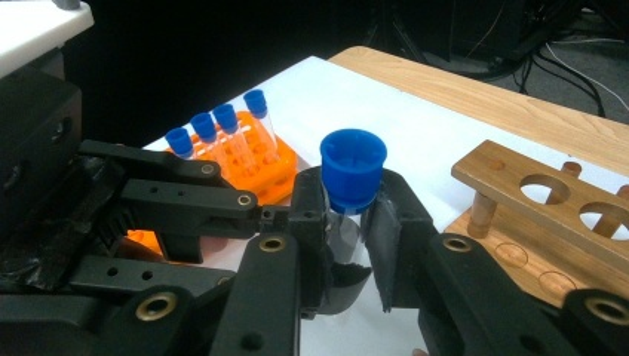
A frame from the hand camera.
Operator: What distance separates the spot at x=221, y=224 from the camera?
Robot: 12.7 centimeters
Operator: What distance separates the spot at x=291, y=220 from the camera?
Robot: 7.3 centimeters
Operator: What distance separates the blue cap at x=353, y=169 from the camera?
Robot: 6.6 centimeters
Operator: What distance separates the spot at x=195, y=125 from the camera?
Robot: 24.0 centimeters
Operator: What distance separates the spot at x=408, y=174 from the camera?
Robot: 31.7 centimeters
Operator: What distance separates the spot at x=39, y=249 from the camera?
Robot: 9.1 centimeters
